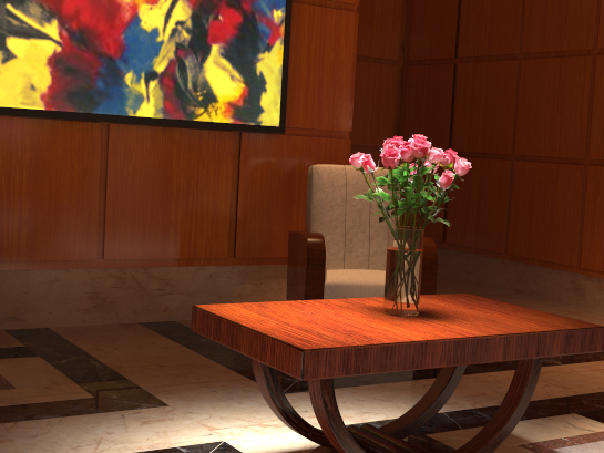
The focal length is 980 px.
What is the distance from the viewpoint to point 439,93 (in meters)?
8.57

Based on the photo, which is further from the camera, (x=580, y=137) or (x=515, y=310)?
(x=580, y=137)

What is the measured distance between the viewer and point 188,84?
560 cm

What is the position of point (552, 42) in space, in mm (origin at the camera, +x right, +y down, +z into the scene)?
(1909, -1404, 7362)

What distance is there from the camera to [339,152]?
622 cm

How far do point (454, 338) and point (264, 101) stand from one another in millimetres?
3236

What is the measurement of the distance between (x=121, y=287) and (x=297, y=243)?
1039mm

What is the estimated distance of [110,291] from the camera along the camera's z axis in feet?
18.4

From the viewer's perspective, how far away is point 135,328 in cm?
554

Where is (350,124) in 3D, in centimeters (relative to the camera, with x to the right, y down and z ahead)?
(31, -65, 628)

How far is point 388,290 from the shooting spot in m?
3.21

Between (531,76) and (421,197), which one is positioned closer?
(421,197)

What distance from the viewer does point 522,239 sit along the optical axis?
7.64 m

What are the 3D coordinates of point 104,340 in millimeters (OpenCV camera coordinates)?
(-1014, 590, 5178)

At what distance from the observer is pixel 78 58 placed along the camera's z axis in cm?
528

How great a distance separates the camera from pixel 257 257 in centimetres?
600

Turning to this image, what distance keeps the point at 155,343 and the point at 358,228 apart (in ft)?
4.36

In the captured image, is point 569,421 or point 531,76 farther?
point 531,76

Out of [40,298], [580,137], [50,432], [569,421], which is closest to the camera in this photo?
[50,432]

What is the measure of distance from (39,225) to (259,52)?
160 cm

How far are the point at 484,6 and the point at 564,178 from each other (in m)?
1.74

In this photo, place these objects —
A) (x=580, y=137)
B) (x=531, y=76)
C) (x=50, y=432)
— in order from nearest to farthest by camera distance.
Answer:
(x=50, y=432) → (x=580, y=137) → (x=531, y=76)

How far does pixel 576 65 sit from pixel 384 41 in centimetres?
224
